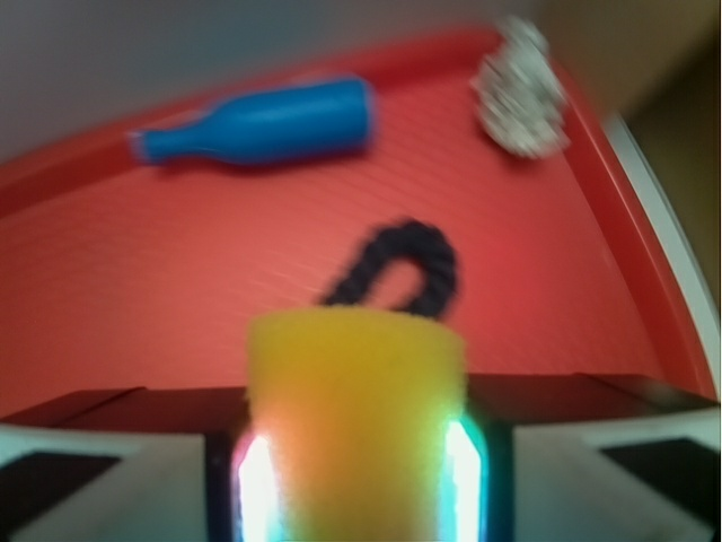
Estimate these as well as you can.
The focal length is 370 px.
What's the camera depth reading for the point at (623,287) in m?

Close to 0.192 meters.

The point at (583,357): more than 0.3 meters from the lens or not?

No.

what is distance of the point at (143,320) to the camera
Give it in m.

Close to 0.176 meters.

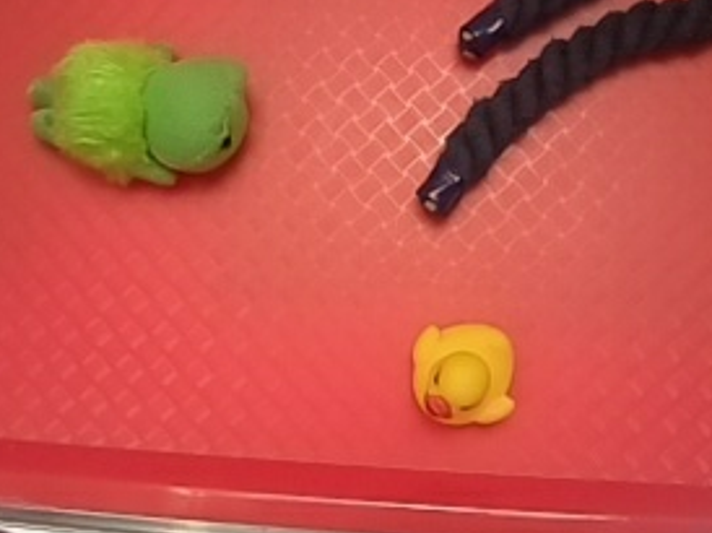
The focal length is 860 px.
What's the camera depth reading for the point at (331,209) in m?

Close to 0.288 meters.

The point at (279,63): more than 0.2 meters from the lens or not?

Yes.

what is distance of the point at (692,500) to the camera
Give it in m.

Close to 0.268 meters.

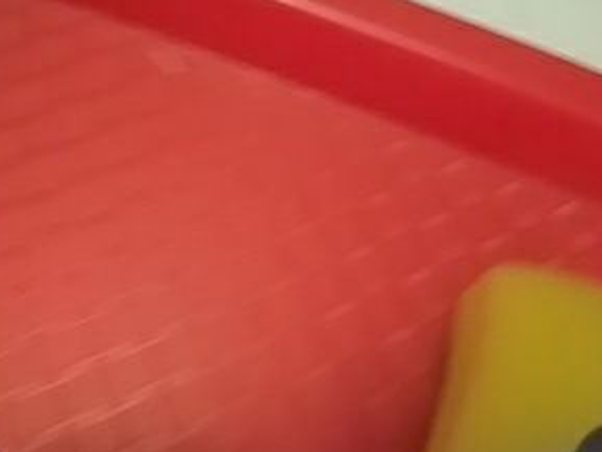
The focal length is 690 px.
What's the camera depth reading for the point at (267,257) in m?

Close to 0.132 meters.

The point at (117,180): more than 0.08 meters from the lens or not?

Yes.

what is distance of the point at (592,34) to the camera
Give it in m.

Close to 0.162 meters.

